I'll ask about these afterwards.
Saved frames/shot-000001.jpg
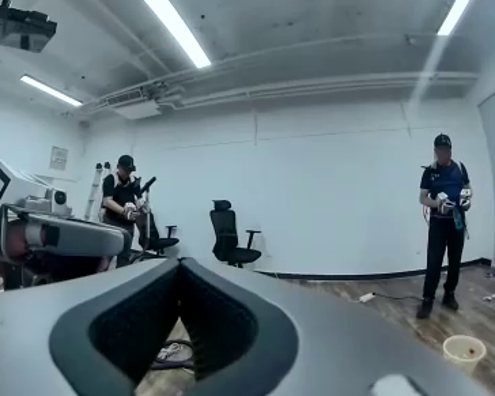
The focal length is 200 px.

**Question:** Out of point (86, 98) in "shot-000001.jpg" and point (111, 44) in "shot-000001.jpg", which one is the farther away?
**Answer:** point (86, 98) in "shot-000001.jpg"

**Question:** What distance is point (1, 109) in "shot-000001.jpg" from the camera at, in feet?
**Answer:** roughly 6.6 ft

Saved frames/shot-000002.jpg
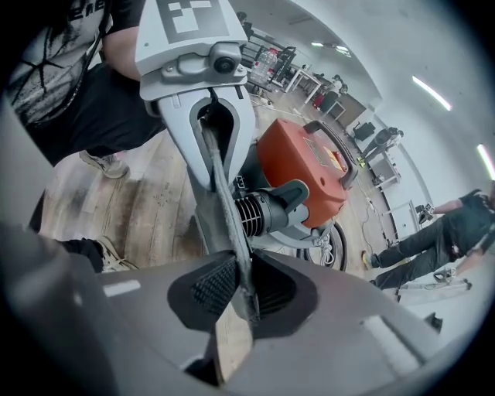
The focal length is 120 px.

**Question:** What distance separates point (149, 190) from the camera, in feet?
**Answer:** roughly 1.4 ft

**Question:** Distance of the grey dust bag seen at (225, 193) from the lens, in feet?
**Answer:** roughly 0.3 ft

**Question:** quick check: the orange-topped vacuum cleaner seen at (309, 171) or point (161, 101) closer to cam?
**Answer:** point (161, 101)

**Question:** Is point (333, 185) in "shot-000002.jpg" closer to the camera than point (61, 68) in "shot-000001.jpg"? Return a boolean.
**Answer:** true

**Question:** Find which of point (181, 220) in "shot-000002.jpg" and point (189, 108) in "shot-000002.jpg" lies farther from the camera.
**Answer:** point (181, 220) in "shot-000002.jpg"

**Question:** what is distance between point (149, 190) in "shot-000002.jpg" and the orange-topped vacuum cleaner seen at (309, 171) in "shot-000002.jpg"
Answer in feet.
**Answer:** roughly 2.0 ft

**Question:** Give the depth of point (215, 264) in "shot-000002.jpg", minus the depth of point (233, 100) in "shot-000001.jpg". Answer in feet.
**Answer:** -11.0 ft

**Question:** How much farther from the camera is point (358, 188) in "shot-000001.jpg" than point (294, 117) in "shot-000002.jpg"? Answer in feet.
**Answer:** 5.8 ft

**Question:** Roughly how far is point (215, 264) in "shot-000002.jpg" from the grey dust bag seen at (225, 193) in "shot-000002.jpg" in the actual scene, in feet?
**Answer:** roughly 0.2 ft

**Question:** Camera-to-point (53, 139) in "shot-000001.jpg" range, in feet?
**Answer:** roughly 11.3 ft

